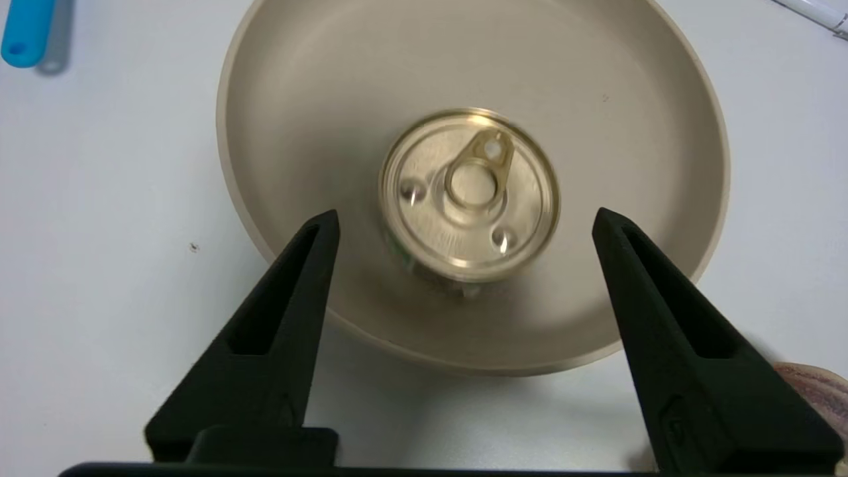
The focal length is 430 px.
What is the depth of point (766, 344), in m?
0.21
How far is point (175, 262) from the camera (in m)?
0.18
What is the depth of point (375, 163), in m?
0.20
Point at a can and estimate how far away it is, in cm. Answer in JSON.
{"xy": [470, 193], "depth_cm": 16.5}
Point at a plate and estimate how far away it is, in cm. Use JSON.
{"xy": [298, 79], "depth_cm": 20.1}
